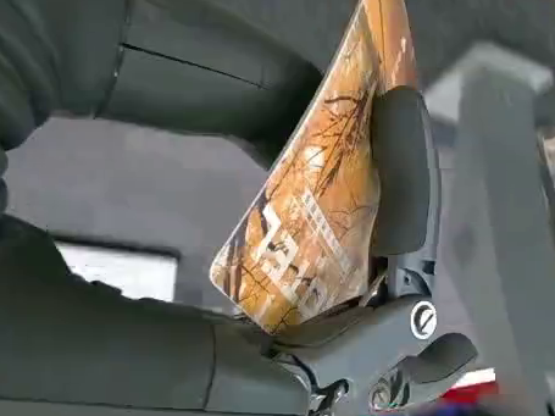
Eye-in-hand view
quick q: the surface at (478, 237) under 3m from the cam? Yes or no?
yes
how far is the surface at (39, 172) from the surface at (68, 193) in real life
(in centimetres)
16.8
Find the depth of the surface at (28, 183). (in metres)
2.210
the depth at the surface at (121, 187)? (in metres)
2.202
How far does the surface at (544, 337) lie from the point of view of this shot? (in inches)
43.0
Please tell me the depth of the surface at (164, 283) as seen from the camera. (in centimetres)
278.6
